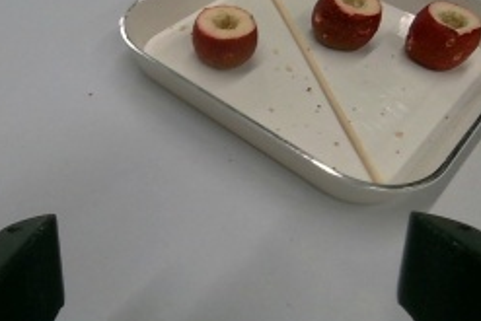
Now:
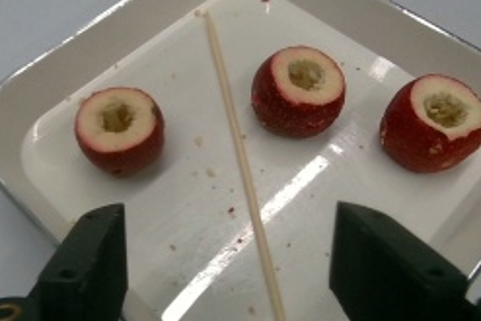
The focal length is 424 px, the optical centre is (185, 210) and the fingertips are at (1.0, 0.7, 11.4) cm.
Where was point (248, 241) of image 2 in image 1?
[325, 106]
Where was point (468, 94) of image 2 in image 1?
[466, 11]
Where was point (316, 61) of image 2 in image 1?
out of view
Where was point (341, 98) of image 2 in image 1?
[380, 15]
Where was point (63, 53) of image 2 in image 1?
out of view
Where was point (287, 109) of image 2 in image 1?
[344, 20]
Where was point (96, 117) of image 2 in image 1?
[211, 21]
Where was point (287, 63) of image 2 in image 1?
out of view
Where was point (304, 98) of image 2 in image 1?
[357, 11]
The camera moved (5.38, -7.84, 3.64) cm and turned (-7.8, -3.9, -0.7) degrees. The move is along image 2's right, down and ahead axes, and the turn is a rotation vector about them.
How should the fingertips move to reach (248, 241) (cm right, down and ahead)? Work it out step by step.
Match in image 1: (325, 106)
Lens distortion: small
With the camera's turn undone = (325, 106) rotated by (7.8, 3.9, 0.7) degrees = (367, 41)
Shift in y = 41 - 241 = -200 px
Pixels from centre = 41 - 210 = -169 px
Depth = (focal length * move down - pixels from centre * move ahead) / shift = (424 * (-7.84) - (-169) * 3.64) / (-200) = (-3324.16 - (-615.16)) / (-200) = -2709 / (-200) = 13.5 cm
Right of the camera = (x - centre x) * depth / focal length = (248 - 185) * 13.5 / 424 = 2.0 cm
Down from the camera = (y - centre y) * depth / focal length = (241 - 210) * 13.5 / 424 = 1.0 cm
Offset = (right, down, depth) - fingertips = (2.0, 1.0, 13.5) - (1.0, 0.7, 11.4) = (1.0, 0.3, 2.1) cm
Is that point where the fingertips would close? no
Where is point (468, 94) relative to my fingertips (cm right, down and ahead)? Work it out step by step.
Match in image 1: (466, 11)
Lens distortion: small
With the camera's turn undone = (466, 11) rotated by (7.8, 3.9, 0.7) degrees = (538, -74)
Shift in y = -74 - 94 = -168 px
Pixels from centre = -74 - 210 = -284 px
Depth = (focal length * move down - pixels from centre * move ahead) / shift = (424 * (-7.84) - (-284) * 3.64) / (-168) = (-3324.16 - (-1033.76)) / (-168) = -2290.4 / (-168) = 13.6 cm
Right of the camera = (x - centre x) * depth / focal length = (468 - 185) * 13.6 / 424 = 9.1 cm
Down from the camera = (y - centre y) * depth / focal length = (94 - 210) * 13.6 / 424 = -3.7 cm
Offset = (right, down, depth) - fingertips = (9.1, -3.7, 13.6) - (1.0, 0.7, 11.4) = (8.1, -4.4, 2.2) cm
Is that point where the fingertips would close? no
